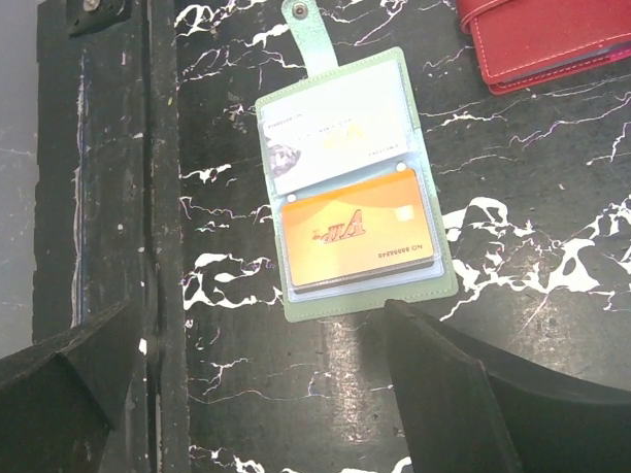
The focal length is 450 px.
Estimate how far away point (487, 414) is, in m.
0.075
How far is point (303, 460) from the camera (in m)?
0.274
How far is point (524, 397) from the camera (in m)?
0.067
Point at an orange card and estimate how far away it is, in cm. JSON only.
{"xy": [355, 229], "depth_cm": 27.1}
